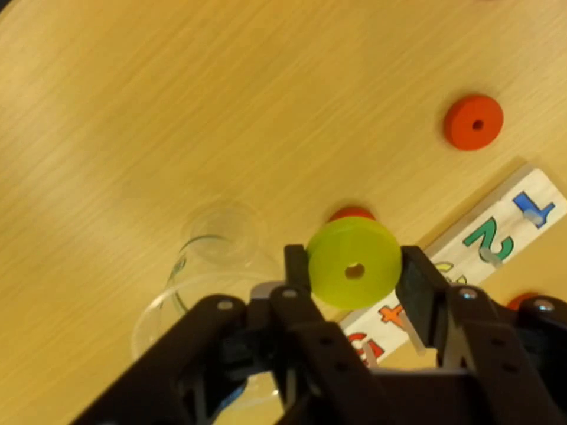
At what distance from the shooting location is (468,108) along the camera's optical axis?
27.9 cm

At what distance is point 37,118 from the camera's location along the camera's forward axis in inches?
10.03

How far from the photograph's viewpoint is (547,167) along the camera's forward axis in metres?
0.320

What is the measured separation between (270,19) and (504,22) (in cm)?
14.2

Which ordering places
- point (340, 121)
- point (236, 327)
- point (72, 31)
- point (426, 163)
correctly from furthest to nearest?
point (426, 163) → point (340, 121) → point (72, 31) → point (236, 327)

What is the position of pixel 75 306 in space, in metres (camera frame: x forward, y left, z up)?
(0.326, 0.158, -0.072)

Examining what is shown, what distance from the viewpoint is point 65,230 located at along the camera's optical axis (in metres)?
0.293

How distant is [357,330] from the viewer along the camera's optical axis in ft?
1.175

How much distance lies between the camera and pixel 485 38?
268 millimetres

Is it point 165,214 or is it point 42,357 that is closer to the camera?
point 165,214

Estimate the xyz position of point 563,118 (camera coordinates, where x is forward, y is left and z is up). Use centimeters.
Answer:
(30.3, -19.3, 6.4)

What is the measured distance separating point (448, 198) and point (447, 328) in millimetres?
219

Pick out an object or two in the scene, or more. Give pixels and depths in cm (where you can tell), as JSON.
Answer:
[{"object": "yellow disc", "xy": [354, 283], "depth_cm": 16.3}, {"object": "clear cup", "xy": [208, 260]}]

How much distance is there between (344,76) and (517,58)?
0.366 ft

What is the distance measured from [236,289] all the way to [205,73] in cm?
16.4

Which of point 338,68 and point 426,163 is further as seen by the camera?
point 426,163

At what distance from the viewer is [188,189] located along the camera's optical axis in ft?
0.951

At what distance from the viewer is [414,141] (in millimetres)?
295
